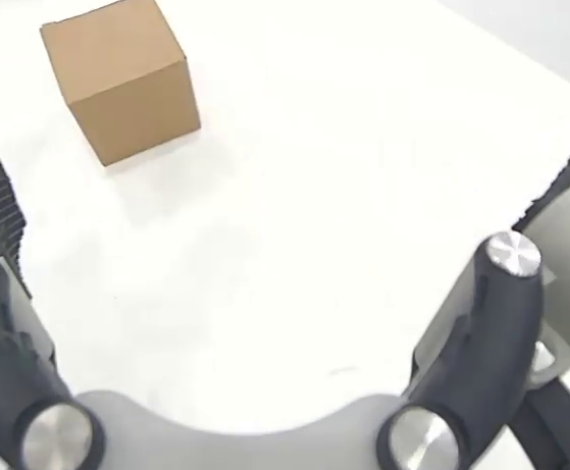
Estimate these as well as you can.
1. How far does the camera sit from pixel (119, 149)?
35.6 centimetres
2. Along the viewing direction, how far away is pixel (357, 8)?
43.5 centimetres
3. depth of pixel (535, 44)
124.2 centimetres
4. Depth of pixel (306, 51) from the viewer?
41.3 centimetres
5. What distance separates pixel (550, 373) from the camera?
9.5 centimetres
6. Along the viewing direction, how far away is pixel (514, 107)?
39.1 centimetres
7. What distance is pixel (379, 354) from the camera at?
32.0 centimetres
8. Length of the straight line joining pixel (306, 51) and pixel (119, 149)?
18.2 centimetres
